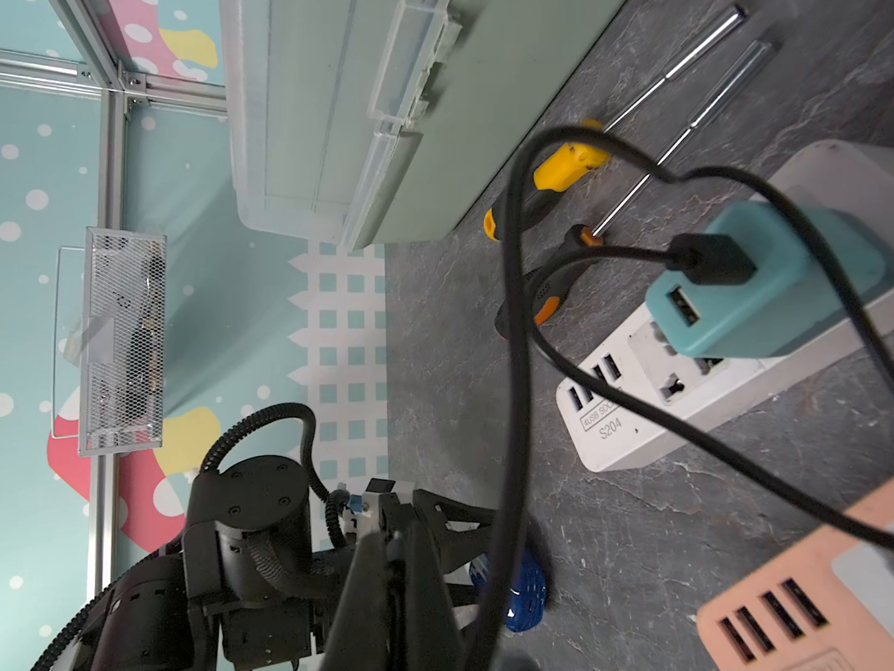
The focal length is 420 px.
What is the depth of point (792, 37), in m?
0.164
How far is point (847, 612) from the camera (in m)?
0.125
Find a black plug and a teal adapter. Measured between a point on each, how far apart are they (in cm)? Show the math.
Black plug: at (712, 260), depth ≈ 10.7 cm
Teal adapter: at (754, 320), depth ≈ 11.3 cm
Difference in the image plane ≈ 2.2 cm
Depth difference = 11.3 - 10.7 = 0.6 cm
Straight-line distance = √(difference in the image plane² + depth difference²) = √(2.2² + 0.6²) = 2.3 cm
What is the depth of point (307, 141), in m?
0.314
